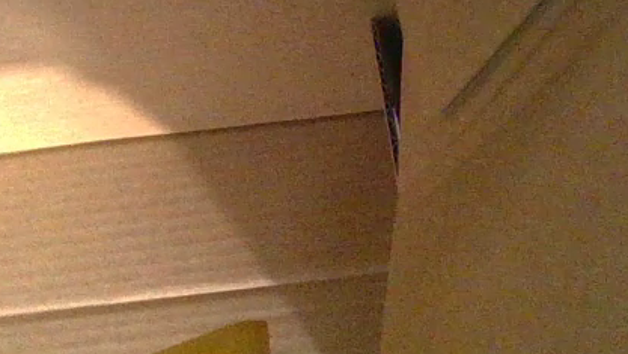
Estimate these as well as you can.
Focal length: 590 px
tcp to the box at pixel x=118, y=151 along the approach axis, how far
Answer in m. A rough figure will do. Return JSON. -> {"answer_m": 0.08}
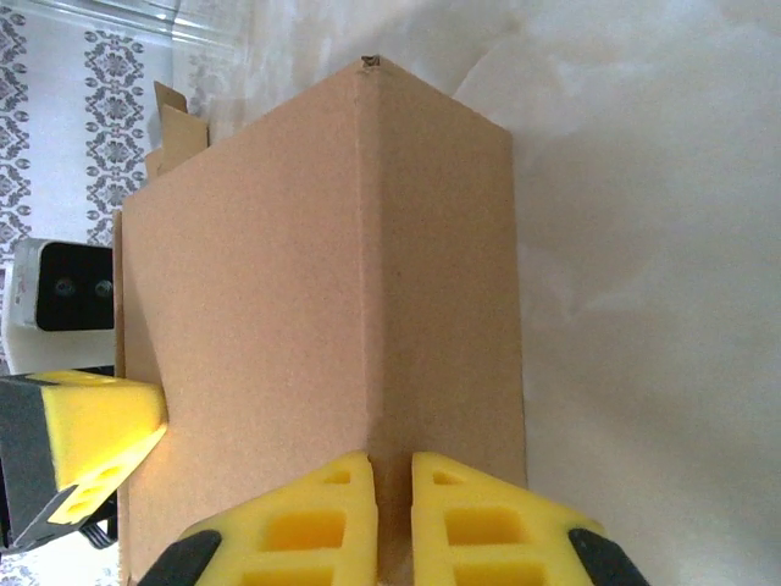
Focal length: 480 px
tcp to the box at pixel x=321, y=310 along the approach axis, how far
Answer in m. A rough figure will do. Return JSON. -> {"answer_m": 0.02}
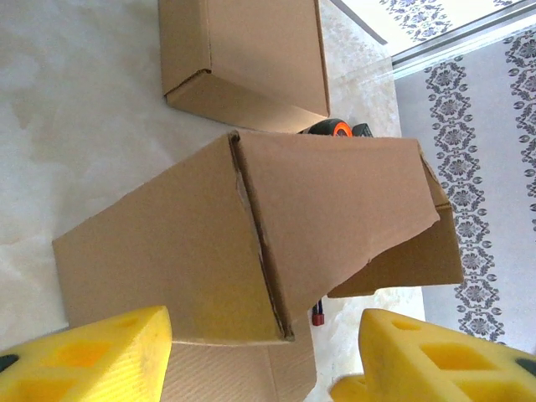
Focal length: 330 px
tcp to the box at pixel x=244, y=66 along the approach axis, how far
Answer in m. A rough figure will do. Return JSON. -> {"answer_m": 0.18}
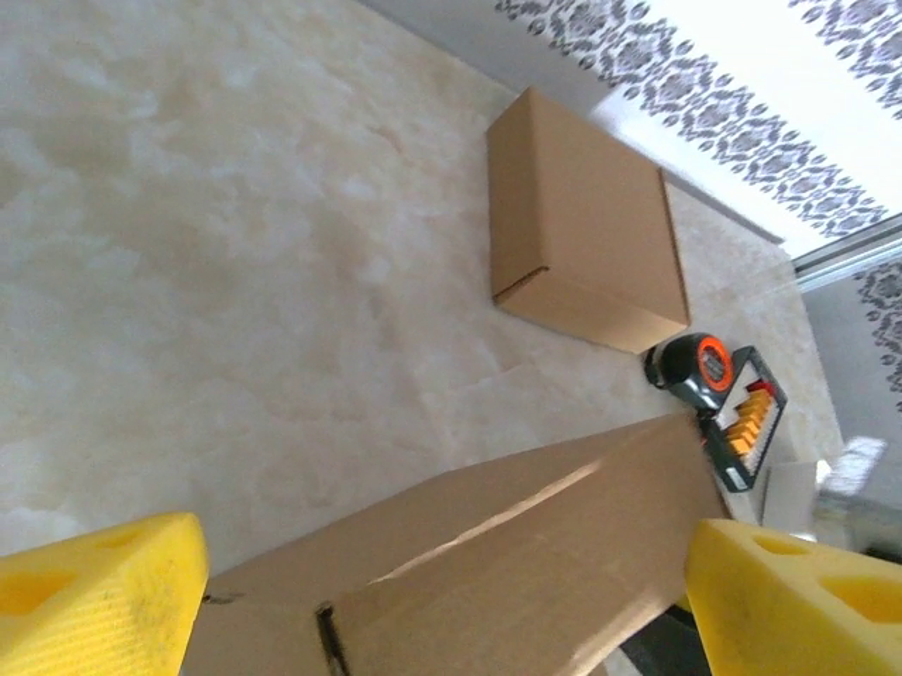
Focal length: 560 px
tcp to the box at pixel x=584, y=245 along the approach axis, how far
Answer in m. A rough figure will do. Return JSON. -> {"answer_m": 0.29}
